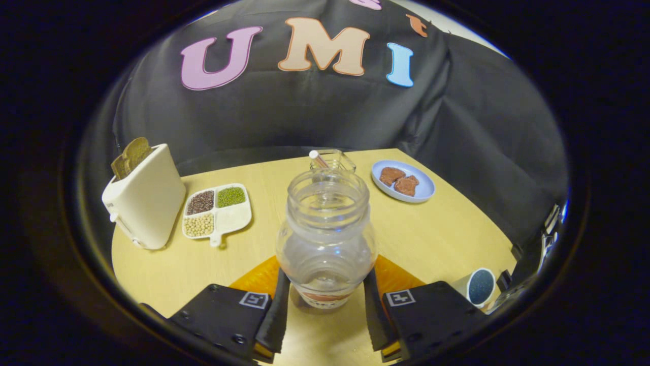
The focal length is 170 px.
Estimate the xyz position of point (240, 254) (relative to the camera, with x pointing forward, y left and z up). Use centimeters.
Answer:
(20.5, 13.2, -11.2)

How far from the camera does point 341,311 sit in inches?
6.18

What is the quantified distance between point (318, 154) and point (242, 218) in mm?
176

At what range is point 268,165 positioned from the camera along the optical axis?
1.356ft

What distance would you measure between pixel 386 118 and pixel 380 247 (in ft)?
2.04

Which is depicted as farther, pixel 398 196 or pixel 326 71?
pixel 326 71

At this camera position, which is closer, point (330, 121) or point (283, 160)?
point (283, 160)

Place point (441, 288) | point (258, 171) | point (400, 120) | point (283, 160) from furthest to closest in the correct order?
point (400, 120), point (283, 160), point (258, 171), point (441, 288)

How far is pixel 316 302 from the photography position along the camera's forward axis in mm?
110

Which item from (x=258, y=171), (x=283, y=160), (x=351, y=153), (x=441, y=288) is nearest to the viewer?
(x=441, y=288)

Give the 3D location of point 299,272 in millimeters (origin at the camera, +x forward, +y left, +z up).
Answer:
(86, 17, -56)

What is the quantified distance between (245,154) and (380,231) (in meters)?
0.49

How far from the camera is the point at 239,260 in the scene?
0.650 ft

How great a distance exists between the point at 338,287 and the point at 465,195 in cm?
102.5

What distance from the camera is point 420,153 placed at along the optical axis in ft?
2.90

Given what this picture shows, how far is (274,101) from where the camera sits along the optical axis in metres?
0.43

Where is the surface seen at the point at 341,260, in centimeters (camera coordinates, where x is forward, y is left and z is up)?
(8.4, -0.7, -4.5)

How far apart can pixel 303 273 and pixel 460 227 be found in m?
0.44

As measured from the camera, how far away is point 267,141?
20.12 inches

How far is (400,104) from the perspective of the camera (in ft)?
2.00

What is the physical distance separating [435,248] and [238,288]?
13.20 inches

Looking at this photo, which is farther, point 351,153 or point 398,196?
point 351,153

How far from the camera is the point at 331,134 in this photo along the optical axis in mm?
592
